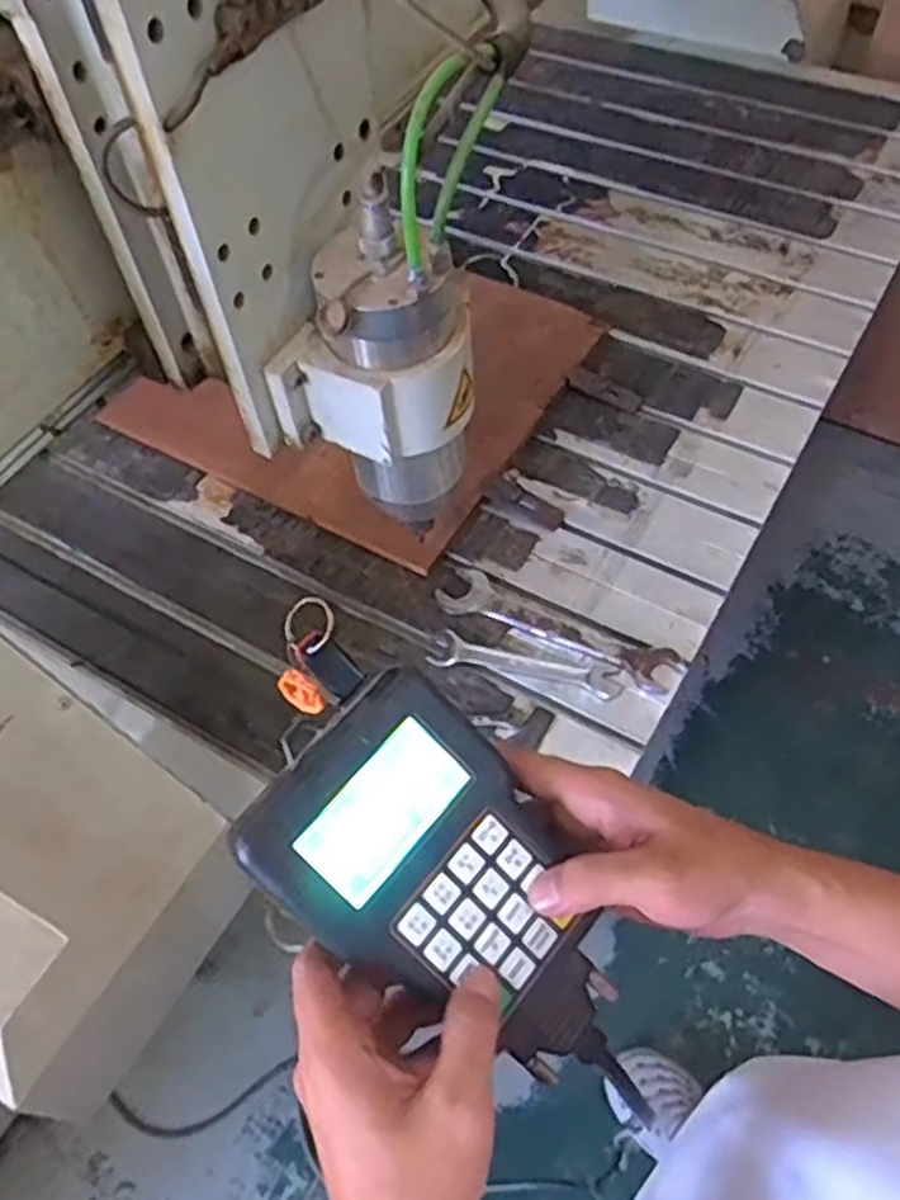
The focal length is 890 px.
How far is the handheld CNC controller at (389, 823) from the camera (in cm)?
38.4
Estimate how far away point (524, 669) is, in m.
0.871
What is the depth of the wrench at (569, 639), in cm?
89.4
